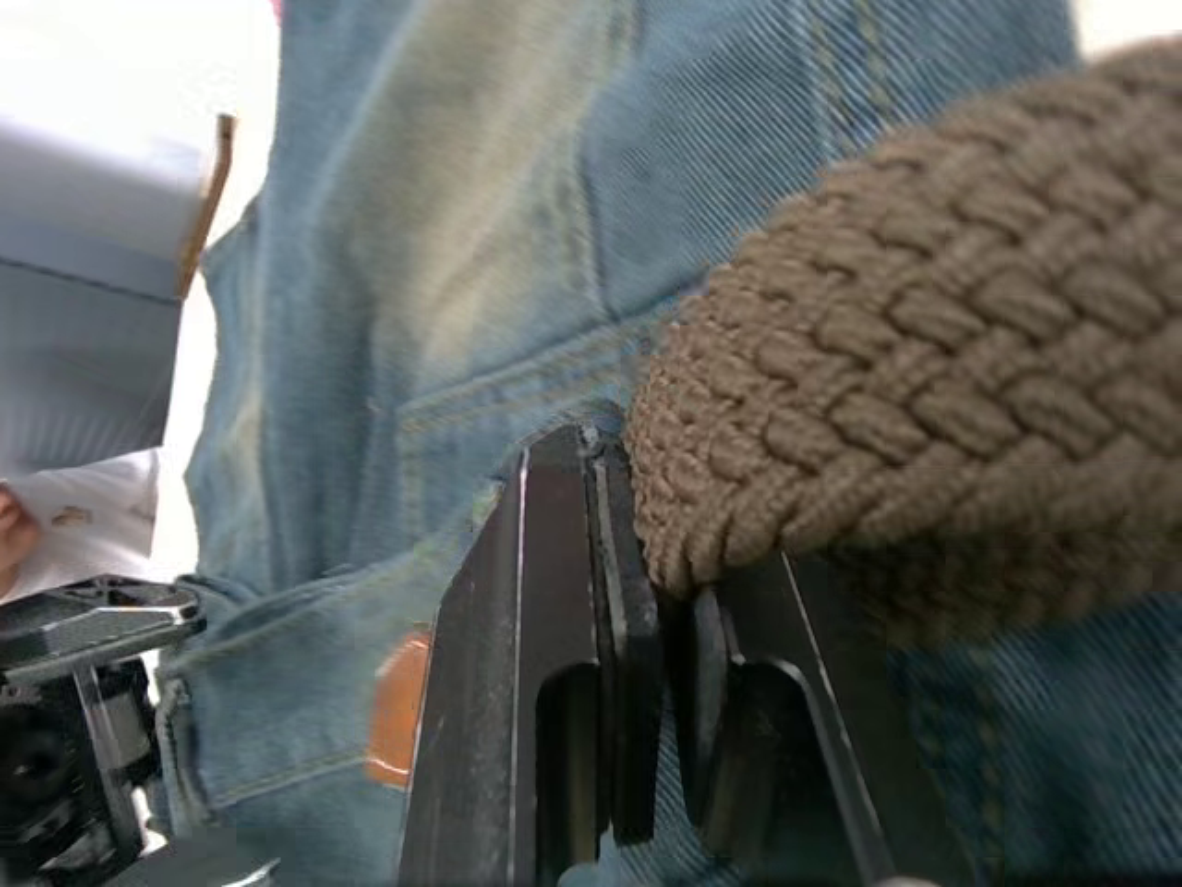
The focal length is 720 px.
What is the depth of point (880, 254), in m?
0.06
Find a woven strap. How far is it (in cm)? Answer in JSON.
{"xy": [920, 383], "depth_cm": 5.6}
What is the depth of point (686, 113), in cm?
11.3
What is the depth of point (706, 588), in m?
0.06
